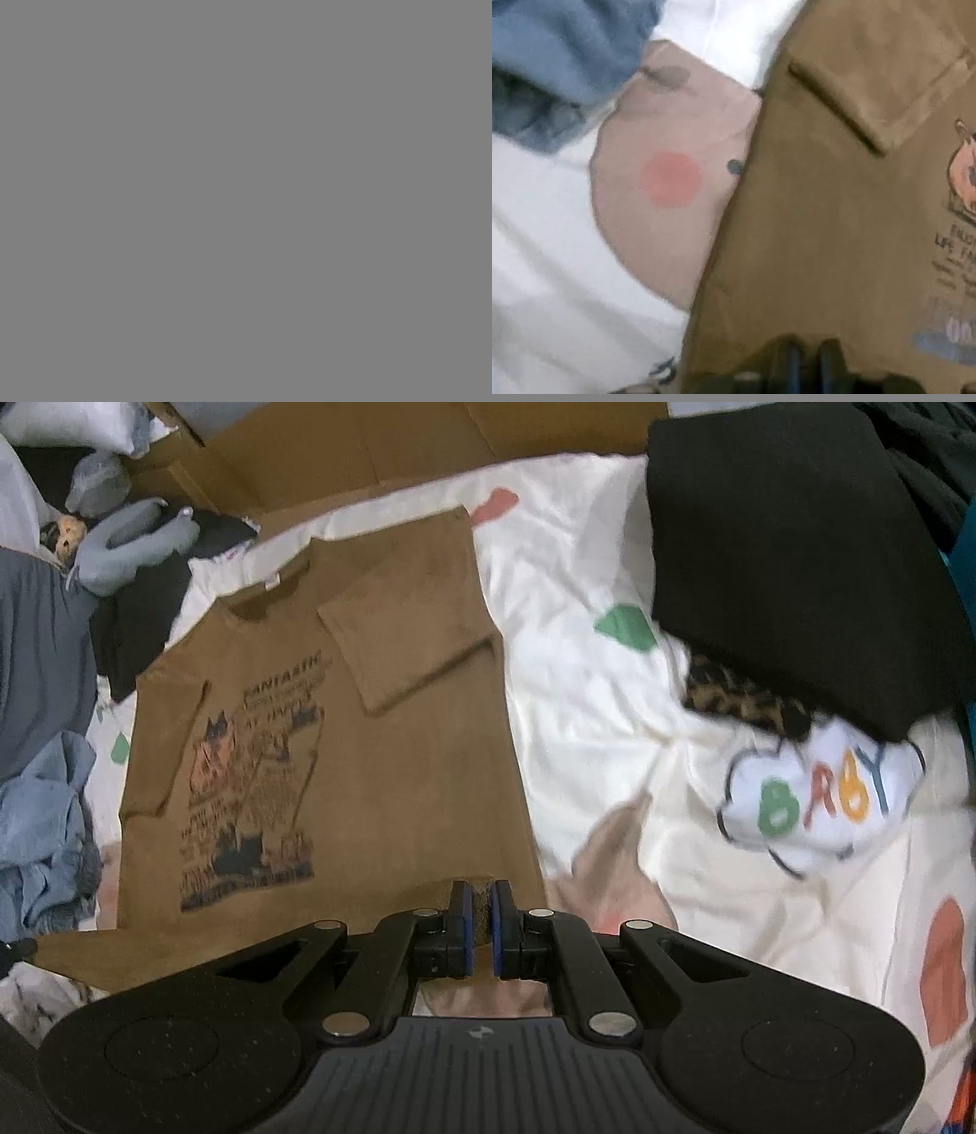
Along the camera's viewing axis, pixel (634, 221) is 27.8 cm out.
Pixel (736, 253) and pixel (634, 221) sit about 6.4 cm from each other.
From the camera's viewpoint, the closer of pixel (736, 253) and pixel (557, 326) is pixel (557, 326).
From the viewpoint of this photo, pixel (767, 322) is 28.9 cm away.
The Euclidean distance from pixel (774, 129) to pixel (557, 326) measures 18.7 cm.
Seen from the camera, pixel (839, 172) lies at a depth of 33.8 cm.
